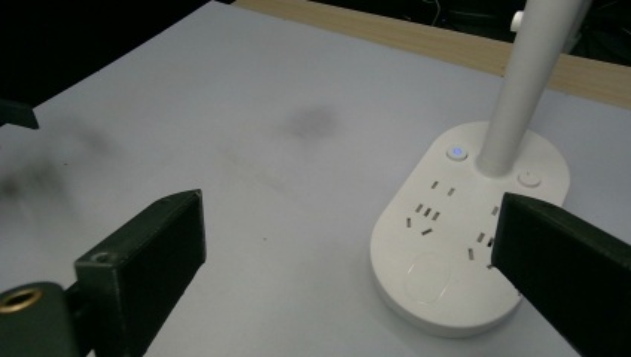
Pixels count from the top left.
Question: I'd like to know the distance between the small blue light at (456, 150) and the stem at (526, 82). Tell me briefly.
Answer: Straight line: 8.8 centimeters.

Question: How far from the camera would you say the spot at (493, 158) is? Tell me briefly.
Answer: Depth: 22.4 centimeters.

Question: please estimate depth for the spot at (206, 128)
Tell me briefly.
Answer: Its depth is about 38.7 centimeters.

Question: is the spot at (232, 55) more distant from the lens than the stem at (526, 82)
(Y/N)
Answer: Y

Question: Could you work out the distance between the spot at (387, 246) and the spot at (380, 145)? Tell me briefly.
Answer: My estimate is 12.5 centimeters.

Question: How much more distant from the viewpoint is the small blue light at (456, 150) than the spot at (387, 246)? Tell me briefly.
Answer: Something like 3.6 centimeters.

